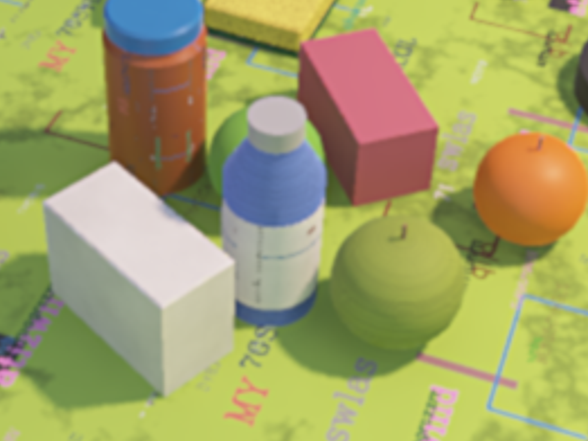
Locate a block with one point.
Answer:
[366,115]

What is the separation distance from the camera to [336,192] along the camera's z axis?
0.860 meters

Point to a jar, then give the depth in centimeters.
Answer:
(156,84), 78.0 centimeters

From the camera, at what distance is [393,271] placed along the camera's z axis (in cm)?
72.7

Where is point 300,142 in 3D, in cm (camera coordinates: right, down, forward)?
(0.4, -4.0, 70.8)

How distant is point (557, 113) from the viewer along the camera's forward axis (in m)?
0.922

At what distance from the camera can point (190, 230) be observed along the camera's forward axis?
2.393 ft

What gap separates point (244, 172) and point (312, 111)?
181 millimetres

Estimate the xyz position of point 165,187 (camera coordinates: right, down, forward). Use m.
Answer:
(-0.078, -0.020, 0.840)

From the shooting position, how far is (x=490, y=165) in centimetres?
80.6

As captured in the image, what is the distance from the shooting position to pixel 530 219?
2.607 feet

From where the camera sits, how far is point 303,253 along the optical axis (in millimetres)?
746

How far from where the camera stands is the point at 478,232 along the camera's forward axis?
840 mm
